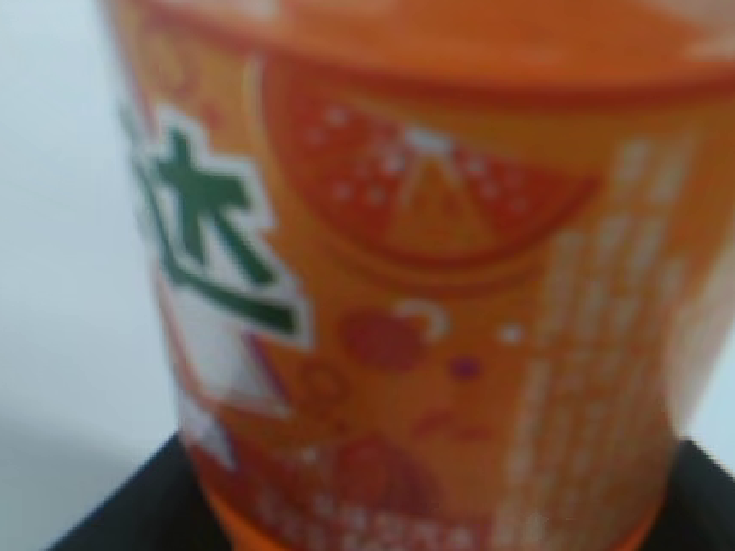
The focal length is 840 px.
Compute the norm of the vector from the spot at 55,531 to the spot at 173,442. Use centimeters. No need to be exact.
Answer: 11 cm
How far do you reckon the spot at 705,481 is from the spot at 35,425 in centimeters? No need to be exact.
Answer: 18 cm
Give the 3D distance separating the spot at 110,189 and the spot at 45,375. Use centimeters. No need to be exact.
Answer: 7 cm
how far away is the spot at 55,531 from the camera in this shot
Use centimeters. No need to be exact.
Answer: 20 cm
